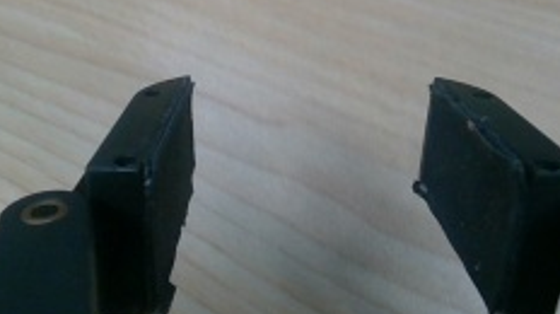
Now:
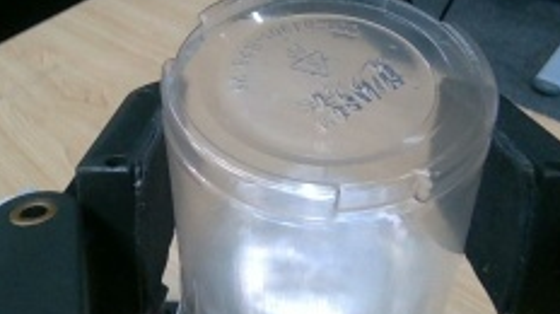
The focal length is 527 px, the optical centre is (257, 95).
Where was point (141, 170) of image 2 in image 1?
on the gripper
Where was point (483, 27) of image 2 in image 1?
out of view
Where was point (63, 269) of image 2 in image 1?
on the gripper
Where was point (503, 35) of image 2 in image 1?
out of view
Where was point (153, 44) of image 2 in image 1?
out of view
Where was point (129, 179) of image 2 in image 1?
on the gripper
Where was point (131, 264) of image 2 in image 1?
on the gripper
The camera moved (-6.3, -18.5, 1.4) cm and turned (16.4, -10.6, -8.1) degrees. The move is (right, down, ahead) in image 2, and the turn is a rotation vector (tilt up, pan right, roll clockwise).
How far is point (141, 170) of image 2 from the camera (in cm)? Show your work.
Same point in image 1: it moves with the camera, so can't triangulate
Depth ≈ 7.2 cm
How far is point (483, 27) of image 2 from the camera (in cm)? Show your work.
Same point in image 1: out of view, so can't triangulate
Depth ≈ 157.8 cm
